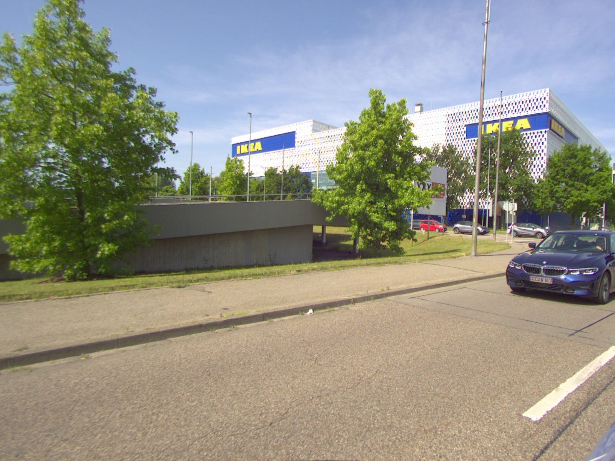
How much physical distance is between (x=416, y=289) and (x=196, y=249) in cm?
1108

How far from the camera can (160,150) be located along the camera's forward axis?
11985mm

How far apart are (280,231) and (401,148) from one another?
726cm

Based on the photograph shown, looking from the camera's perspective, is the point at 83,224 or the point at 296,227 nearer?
the point at 83,224

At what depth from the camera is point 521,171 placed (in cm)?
6591

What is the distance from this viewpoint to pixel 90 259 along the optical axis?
10.8 meters

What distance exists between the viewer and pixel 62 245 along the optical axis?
12.2 m

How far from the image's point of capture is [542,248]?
8442 millimetres

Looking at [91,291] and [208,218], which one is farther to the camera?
[208,218]

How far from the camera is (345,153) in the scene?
1989 centimetres

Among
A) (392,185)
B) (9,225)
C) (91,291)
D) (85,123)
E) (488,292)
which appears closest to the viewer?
(91,291)

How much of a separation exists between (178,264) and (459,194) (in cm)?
6807

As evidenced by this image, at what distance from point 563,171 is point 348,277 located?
68384 mm

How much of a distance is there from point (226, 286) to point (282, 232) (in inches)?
486

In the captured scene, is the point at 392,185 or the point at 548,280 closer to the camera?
the point at 548,280

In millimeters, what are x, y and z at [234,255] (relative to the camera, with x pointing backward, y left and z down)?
(-18082, 3381, 1123)

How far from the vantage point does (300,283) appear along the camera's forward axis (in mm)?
8297

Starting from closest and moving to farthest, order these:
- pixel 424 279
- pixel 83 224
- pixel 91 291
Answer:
pixel 91 291
pixel 424 279
pixel 83 224

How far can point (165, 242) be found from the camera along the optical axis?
15.9m

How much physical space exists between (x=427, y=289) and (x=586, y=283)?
303 centimetres

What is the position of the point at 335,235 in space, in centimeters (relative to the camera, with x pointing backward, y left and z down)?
(-4183, -309, 55)

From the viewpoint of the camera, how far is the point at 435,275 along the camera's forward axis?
10.0 meters

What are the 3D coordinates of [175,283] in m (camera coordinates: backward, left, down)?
(-7.78, 2.62, 1.01)
